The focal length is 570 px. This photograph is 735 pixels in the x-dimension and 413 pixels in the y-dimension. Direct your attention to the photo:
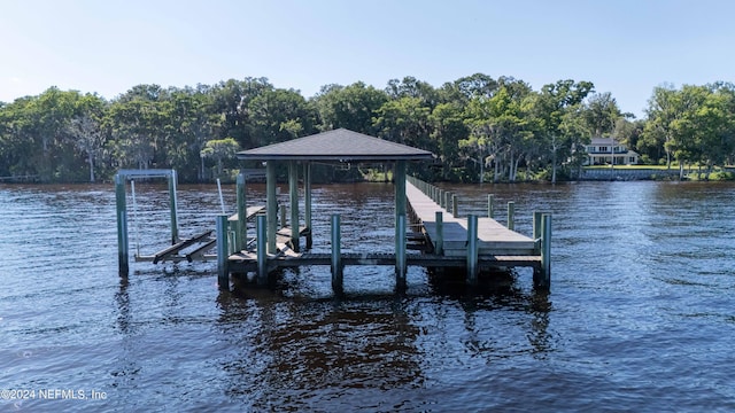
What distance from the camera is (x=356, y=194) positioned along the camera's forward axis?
54.8 meters

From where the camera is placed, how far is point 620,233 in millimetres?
27203

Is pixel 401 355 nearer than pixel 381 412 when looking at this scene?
No

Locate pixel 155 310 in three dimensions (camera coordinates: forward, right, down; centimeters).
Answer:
(1414, -528, 259)

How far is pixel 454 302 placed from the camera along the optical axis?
14.8 m

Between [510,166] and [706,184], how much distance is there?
2369 cm

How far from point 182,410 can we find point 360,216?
25.6 meters

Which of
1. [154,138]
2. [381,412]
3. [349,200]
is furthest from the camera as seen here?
[154,138]

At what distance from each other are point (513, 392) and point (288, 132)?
239ft

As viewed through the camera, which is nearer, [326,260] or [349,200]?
[326,260]

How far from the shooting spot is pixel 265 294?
50.4 ft

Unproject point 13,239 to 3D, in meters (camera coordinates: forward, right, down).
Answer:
(25.66, -16.01, 1.48)

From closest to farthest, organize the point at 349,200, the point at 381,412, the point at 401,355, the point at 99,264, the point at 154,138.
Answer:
the point at 381,412 → the point at 401,355 → the point at 99,264 → the point at 349,200 → the point at 154,138

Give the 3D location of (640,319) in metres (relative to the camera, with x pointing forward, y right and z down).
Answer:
(13.56, 6.52, 2.70)

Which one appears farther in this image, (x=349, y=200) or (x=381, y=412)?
(x=349, y=200)

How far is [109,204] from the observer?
42.9m

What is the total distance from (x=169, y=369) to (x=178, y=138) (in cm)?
7335

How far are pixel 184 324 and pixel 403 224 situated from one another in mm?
5931

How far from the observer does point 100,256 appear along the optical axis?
21.1 metres

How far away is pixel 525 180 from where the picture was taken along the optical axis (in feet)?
258

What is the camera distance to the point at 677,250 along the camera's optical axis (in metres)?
22.5

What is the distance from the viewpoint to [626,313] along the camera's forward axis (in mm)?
13992

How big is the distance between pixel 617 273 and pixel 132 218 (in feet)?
85.8
